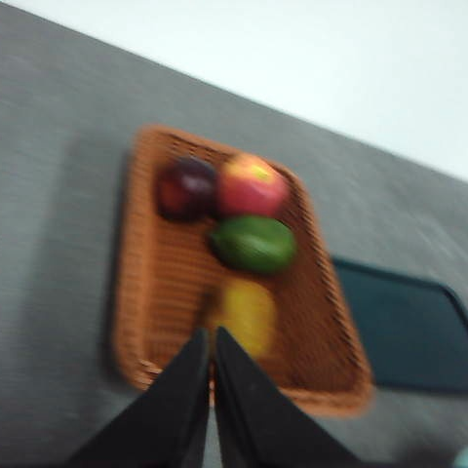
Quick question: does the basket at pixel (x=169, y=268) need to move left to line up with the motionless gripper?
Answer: no
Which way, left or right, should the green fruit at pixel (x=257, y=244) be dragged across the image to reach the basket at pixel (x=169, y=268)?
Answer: left
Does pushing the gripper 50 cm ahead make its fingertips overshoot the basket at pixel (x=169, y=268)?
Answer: yes
